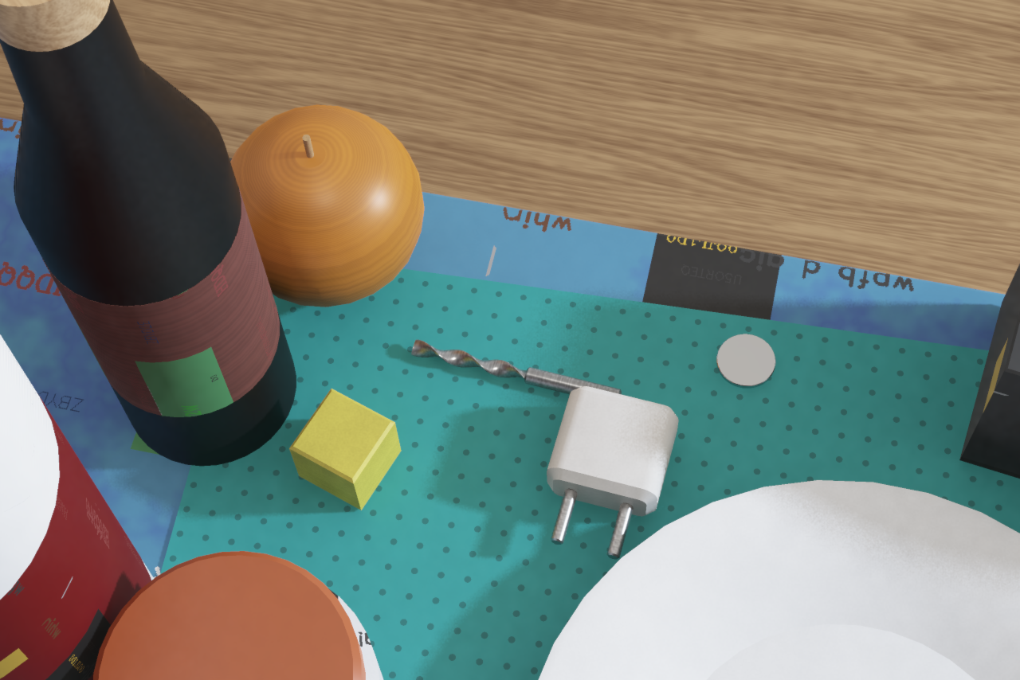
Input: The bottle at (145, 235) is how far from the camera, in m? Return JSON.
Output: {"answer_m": 0.469}
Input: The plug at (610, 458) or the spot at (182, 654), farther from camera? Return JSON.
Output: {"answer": "plug at (610, 458)"}
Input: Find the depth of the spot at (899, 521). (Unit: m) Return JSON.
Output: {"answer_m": 0.562}
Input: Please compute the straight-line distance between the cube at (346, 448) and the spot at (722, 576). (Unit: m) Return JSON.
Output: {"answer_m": 0.129}
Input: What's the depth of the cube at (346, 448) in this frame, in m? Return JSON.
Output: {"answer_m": 0.570}
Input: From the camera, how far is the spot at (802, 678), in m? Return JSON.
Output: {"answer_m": 0.551}
